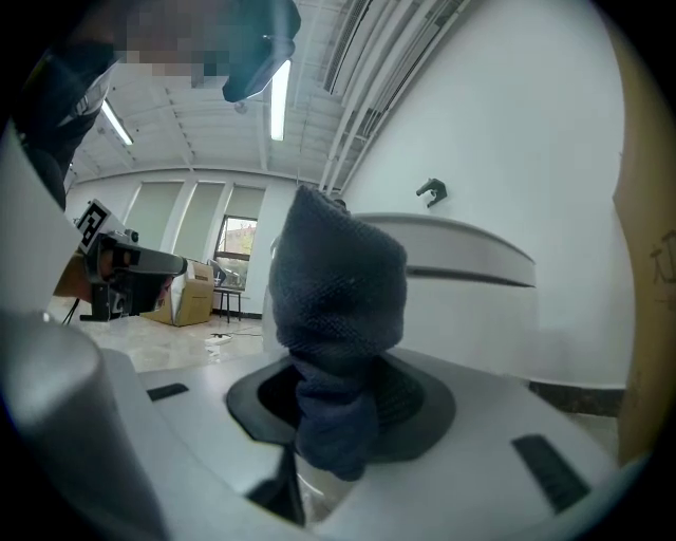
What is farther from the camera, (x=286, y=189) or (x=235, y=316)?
(x=286, y=189)

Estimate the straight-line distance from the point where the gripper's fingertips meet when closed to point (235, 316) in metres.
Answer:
2.737

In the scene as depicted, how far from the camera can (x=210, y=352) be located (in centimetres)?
74.8

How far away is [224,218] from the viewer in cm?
257.5

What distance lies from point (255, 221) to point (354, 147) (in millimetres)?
2221

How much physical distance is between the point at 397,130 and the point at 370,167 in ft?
2.067

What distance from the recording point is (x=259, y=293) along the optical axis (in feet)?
7.716

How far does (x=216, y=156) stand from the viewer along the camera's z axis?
7.272ft

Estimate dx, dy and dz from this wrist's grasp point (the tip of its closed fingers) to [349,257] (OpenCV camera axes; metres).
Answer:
(0.009, -0.056, -0.052)

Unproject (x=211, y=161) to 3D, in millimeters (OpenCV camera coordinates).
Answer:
(-2584, -2067, 2248)

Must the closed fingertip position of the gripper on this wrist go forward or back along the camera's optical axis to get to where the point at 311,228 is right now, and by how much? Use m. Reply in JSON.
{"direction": "back", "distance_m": 0.054}

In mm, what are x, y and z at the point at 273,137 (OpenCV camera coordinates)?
(-1001, -1820, 1786)

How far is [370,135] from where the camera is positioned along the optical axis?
1.773 m

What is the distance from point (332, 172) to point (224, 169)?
2.134 metres

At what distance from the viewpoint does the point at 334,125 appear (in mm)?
1892

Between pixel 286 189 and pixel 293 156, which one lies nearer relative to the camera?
pixel 293 156

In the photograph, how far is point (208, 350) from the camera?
76.4 centimetres

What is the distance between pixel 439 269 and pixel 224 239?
339.1cm

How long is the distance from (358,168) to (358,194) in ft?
1.764

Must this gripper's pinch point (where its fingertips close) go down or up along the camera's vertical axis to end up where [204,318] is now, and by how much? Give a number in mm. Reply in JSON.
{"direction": "down", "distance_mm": 533}

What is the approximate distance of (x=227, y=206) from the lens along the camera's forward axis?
259.6 centimetres

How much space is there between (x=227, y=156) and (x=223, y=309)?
277.4 centimetres

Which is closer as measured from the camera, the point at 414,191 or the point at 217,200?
the point at 414,191

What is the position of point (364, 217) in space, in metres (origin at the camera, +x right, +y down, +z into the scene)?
(0.017, -0.041, 0.129)

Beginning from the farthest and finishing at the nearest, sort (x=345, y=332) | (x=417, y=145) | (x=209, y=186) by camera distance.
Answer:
(x=209, y=186) → (x=417, y=145) → (x=345, y=332)

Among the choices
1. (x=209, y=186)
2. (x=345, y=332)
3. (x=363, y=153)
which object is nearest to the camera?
(x=345, y=332)

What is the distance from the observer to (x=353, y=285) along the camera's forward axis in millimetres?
57
